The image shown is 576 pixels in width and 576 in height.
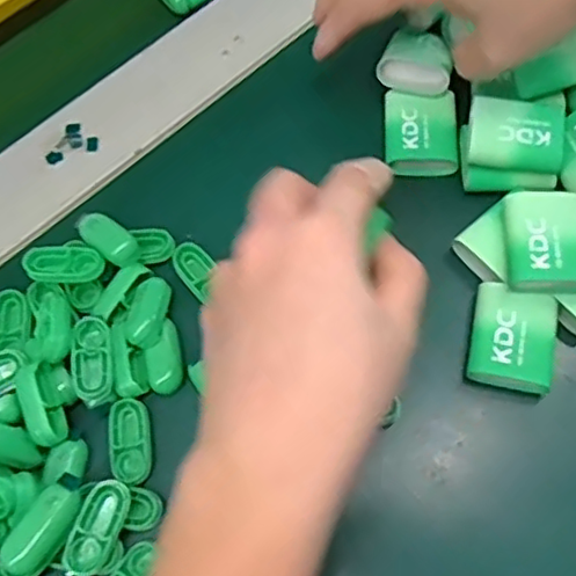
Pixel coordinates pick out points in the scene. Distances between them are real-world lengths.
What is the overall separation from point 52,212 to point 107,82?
0.255 feet

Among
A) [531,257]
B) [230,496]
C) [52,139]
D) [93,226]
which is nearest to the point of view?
[230,496]

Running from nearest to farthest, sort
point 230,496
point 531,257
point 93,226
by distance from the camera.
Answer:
point 230,496
point 531,257
point 93,226

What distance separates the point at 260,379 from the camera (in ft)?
0.73

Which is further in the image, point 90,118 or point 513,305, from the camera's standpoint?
point 90,118

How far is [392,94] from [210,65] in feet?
0.33

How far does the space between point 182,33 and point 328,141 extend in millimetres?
106

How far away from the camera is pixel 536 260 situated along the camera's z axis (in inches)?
11.33

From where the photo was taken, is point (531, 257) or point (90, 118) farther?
point (90, 118)

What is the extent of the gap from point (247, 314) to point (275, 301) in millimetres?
10

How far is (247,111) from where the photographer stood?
0.36 m

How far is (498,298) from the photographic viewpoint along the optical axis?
11.82 inches

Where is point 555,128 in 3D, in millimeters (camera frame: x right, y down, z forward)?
(121, -73, 311)

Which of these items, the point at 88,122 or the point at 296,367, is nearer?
the point at 296,367

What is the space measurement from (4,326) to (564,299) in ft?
0.80

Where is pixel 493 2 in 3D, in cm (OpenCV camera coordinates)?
(7.8, -10.8, 26.0)

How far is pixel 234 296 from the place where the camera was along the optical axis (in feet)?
0.78

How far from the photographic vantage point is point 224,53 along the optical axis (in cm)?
37.6

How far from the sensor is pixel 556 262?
286 mm

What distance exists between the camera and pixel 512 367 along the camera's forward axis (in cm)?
28.8

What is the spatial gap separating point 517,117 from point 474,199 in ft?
0.14

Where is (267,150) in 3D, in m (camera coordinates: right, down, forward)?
(-0.010, -0.070, 0.357)

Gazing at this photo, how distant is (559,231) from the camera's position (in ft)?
0.96
